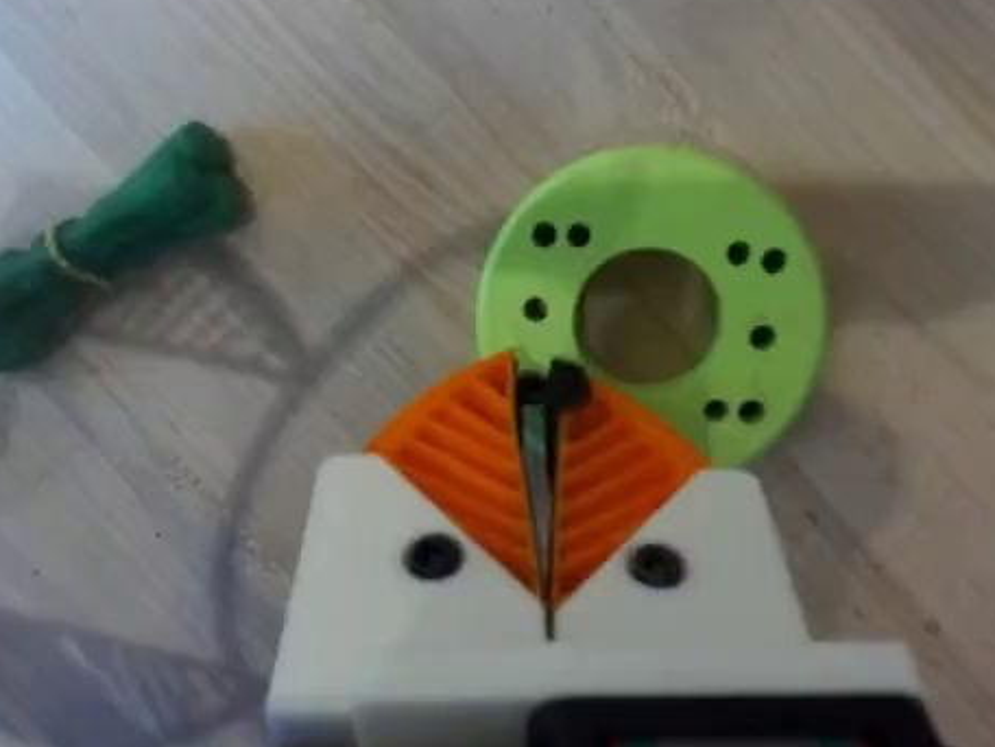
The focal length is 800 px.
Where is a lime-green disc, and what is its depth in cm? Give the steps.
Pixel: (657, 197)
Endpoints: (513, 213), (819, 361)
Span in pixels = sqrt((819 - 513)^2 + (361 - 213)^2) = 340 px
Physical span: about 8.0 cm
Depth = focal length * physical span / span in pixels = 800 * 8.0 / 340 = 18.8 cm
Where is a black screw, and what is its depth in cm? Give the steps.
Pixel: (435, 555)
Endpoints: (404, 556), (463, 556)
Span in pixels = 463 - 404 = 59 px
Physical span: about 1.0 cm
Depth = focal length * physical span / span in pixels = 800 * 1.0 / 59 = 13.6 cm
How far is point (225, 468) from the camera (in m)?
0.240
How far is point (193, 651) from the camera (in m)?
0.250
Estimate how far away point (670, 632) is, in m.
0.124
